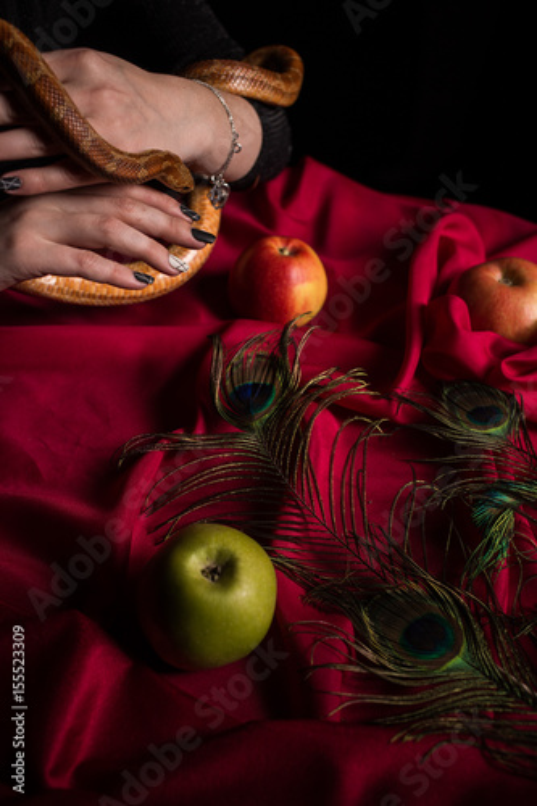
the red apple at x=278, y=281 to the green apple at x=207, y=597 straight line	25.5 cm
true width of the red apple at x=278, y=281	6.5 cm
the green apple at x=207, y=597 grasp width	7.4 cm
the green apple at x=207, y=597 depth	46.4 cm
